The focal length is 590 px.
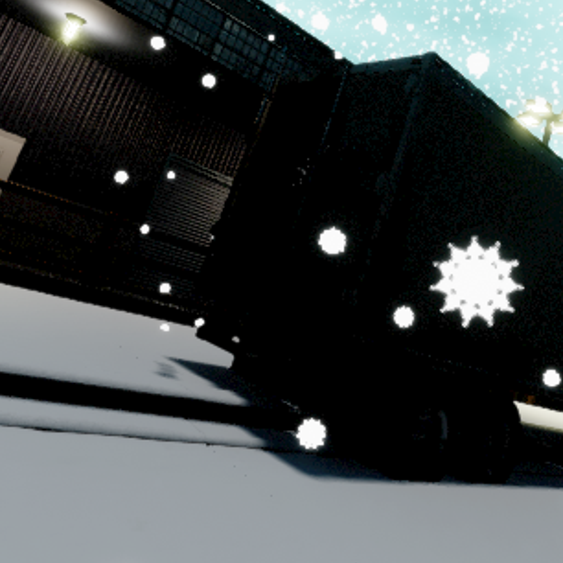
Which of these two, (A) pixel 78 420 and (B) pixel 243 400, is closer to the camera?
(A) pixel 78 420

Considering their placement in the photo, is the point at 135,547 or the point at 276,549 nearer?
the point at 135,547

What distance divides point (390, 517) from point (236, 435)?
5.01ft

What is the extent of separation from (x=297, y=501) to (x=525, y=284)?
3817mm

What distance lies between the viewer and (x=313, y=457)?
19.1 ft

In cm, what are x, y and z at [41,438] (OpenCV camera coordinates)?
(-149, 94, 434)

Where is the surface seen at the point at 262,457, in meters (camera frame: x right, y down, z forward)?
(-0.10, 1.39, 5.33)

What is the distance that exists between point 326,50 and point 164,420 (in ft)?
42.5

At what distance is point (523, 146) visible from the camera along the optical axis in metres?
6.27

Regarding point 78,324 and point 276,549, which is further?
point 78,324

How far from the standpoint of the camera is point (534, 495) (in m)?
6.89

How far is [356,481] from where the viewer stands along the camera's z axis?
5.45 metres

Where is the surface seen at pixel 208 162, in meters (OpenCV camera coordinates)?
(-1.95, -3.44, 16.71)

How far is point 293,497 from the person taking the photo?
451cm

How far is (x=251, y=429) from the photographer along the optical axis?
231 inches

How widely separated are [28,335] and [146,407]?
1.62m

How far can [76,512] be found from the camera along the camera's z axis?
343 cm

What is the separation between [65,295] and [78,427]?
23.6ft

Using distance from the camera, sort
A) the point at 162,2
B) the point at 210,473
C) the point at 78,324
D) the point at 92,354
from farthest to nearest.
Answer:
1. the point at 162,2
2. the point at 78,324
3. the point at 92,354
4. the point at 210,473

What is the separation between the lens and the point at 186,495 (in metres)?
4.02

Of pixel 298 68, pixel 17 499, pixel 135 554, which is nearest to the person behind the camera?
pixel 135 554

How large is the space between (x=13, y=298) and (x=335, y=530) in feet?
19.3

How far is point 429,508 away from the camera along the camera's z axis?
17.1ft
